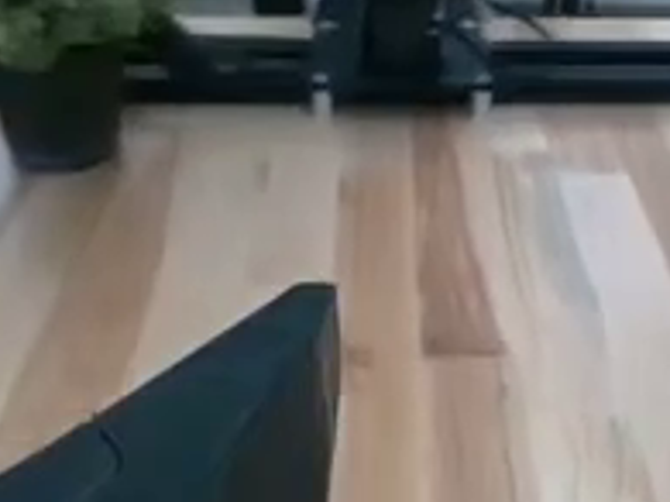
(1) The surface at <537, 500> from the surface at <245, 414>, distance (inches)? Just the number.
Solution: 14.8
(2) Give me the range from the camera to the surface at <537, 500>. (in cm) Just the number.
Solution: 43.7
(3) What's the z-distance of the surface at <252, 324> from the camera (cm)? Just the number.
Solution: 9.7
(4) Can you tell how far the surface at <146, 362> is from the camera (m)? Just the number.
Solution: 0.525
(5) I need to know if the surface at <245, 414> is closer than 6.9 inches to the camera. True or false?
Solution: true
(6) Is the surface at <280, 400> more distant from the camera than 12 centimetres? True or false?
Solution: false
